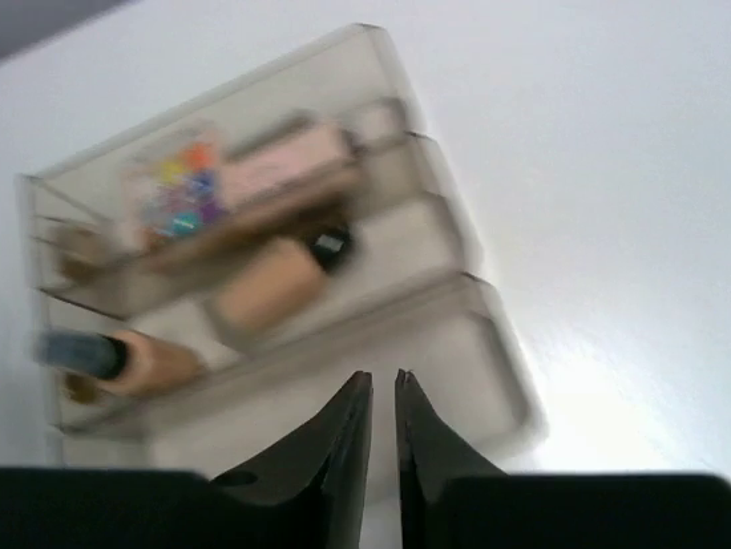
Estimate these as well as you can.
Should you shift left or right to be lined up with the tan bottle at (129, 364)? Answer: left
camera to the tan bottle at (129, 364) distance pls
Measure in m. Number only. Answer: 0.259
